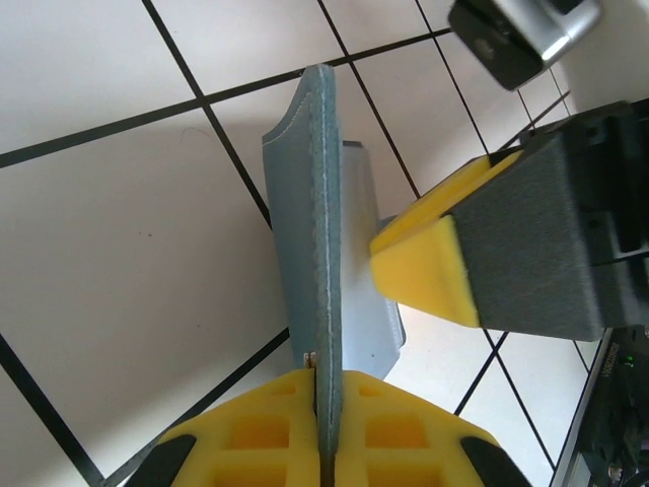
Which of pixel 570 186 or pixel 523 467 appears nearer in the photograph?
pixel 570 186

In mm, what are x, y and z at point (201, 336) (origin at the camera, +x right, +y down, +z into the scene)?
(-44, 33, 145)

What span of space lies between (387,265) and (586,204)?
6.2cm

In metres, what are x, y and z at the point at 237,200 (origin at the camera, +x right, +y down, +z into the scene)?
(-0.035, -0.019, 0.165)

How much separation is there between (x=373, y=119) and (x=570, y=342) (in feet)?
0.807

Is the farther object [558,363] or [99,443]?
[558,363]

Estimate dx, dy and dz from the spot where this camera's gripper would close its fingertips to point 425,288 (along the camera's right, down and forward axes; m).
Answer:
(0.032, -0.020, 0.037)

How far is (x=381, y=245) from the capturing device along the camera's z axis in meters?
0.151

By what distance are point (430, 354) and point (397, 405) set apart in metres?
0.154

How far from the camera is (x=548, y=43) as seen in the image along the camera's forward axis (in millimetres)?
133

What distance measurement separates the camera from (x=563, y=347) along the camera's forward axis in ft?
1.024

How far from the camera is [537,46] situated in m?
0.136

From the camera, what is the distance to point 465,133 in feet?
0.943

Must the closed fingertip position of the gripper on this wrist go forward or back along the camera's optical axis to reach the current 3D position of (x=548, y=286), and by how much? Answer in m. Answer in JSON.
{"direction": "forward", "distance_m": 0.018}

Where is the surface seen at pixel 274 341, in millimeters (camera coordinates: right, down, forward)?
(-20, 39, 163)

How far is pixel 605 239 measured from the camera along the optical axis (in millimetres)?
110

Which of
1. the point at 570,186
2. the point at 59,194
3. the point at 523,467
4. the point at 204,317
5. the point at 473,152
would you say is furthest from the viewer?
the point at 473,152

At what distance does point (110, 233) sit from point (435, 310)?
0.364ft

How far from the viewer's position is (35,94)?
128 millimetres

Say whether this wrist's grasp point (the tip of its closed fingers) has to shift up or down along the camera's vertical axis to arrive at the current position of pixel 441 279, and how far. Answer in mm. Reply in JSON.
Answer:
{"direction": "up", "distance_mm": 24}

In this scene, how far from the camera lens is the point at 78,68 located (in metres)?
0.138

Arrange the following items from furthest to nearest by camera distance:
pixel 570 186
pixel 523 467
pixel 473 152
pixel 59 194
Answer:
pixel 473 152
pixel 523 467
pixel 59 194
pixel 570 186

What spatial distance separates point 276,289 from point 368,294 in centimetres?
3.8

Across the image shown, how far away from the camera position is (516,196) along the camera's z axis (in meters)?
0.111

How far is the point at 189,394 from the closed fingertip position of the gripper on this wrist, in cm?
6.8

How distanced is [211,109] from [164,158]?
0.105 feet

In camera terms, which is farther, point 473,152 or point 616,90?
point 473,152
